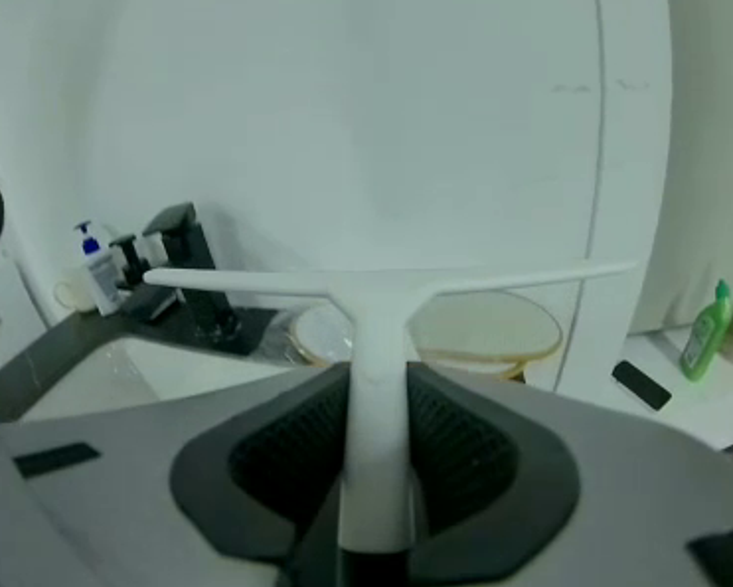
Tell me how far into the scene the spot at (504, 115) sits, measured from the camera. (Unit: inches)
About 9.5 in.
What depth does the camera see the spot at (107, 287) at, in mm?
About 470 mm from the camera.
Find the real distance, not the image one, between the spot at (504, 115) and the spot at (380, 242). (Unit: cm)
Just about 20.1 cm.
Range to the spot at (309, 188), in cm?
I'd say 33.4 cm.
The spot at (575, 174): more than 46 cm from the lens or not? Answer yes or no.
no
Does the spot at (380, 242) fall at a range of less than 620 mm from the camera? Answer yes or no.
yes
